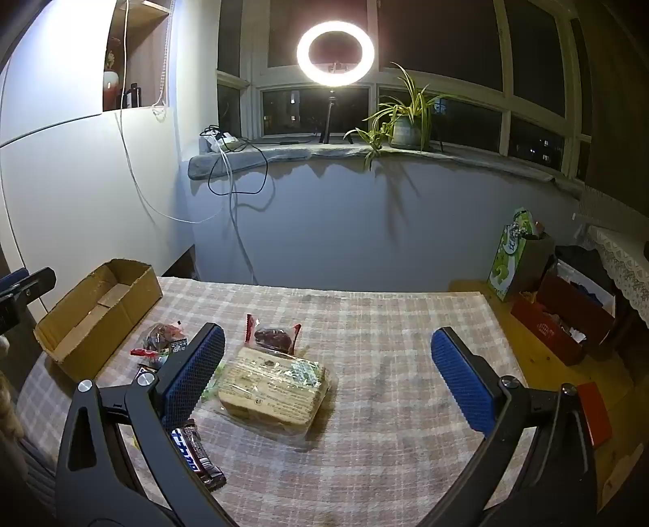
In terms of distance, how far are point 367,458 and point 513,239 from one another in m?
0.79

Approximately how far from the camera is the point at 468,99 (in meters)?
1.11

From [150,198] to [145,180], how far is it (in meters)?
0.06

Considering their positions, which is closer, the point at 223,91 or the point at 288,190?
the point at 288,190

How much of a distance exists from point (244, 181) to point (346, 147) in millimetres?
333

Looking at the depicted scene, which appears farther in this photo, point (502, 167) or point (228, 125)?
point (228, 125)

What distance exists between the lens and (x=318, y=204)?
755 millimetres

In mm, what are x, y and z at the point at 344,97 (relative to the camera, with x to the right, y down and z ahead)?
(111, -924, 1235)

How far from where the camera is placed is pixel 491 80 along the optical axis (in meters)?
1.01

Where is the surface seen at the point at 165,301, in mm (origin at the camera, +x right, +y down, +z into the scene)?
(-291, 82, 381)

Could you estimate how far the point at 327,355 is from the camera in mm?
302

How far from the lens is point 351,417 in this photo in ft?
0.73

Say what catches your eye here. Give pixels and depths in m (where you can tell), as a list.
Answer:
- red-ended dried-fruit pouch (274, 337): 0.292 m
- clear-wrapped cracker pack (272, 389)
- checked tablecloth (385, 324): 0.345 m

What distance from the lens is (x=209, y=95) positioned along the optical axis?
789mm

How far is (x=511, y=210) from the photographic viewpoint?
0.68 meters

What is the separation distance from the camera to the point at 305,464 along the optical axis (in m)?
0.17

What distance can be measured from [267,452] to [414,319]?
10.67 inches

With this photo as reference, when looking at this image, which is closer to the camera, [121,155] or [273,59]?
[121,155]
